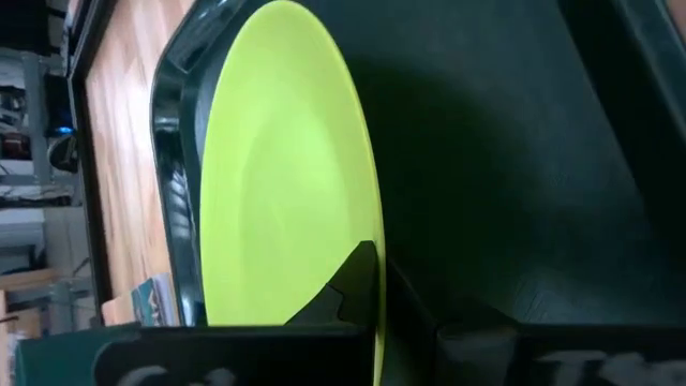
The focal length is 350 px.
Q1. how about the surface at x=567, y=167, is it farther than 8 centimeters from the camera
Yes or no?
A1. yes

Q2. Is the surface at x=424, y=280 or is the surface at x=521, y=357 the farther one from the camera?
A2. the surface at x=424, y=280

Q3. Camera distance of the surface at x=656, y=120?
A3. 10.4 centimeters

Q4. How far back from the lens is the surface at x=0, y=293?
A4. 256.2 centimeters

